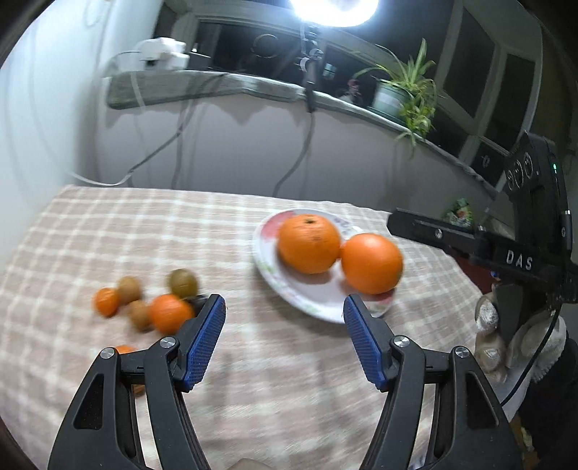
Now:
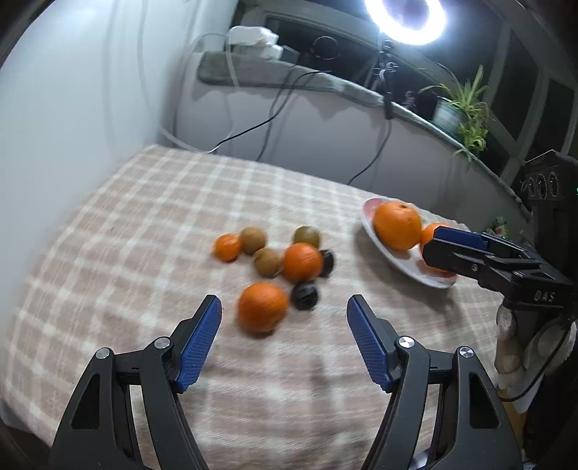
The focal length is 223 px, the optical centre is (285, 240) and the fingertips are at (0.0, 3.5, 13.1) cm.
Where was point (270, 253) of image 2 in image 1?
[139, 306]
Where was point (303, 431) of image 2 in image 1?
out of view
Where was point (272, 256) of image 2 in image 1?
[141, 310]
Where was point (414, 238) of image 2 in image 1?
[327, 259]
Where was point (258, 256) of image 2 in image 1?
[130, 310]
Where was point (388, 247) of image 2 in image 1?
[298, 273]
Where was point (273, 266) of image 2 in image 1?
[144, 320]
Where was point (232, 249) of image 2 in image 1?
[108, 304]
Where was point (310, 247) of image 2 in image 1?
[171, 299]
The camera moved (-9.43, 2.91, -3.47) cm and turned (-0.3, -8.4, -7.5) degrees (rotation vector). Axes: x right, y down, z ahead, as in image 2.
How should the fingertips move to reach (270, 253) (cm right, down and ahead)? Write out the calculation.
Match in image 1: (139, 306)
Lens distortion: too large to triangulate
Depth ≈ 20.5 cm
Right of the camera = (x − centre x) × depth ÷ focal length = (270 − 285) × 20.5 ÷ 223 = -1.4 cm
Down from the camera = (y − centre y) × depth ÷ focal length = (253 − 240) × 20.5 ÷ 223 = 1.2 cm
From the fingertips = (right, down, depth) − fingertips = (-1.4, 1.2, 20.5) − (0.0, 3.5, 13.1) = (-1.4, -2.3, 7.4) cm
If I closed now, would that point be between the fingertips? no
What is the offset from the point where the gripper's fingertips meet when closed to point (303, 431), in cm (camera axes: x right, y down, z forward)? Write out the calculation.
Match in image 1: out of view, so can't triangulate
Depth ≈ 11.1 cm
Right of the camera ≈ 1.3 cm
Down from the camera ≈ 13.2 cm
From the fingertips = (right, down, depth) − fingertips = (1.3, 13.2, 11.1) − (0.0, 3.5, 13.1) = (1.3, 9.7, -2.0) cm
If I closed now, would that point be between the fingertips? no
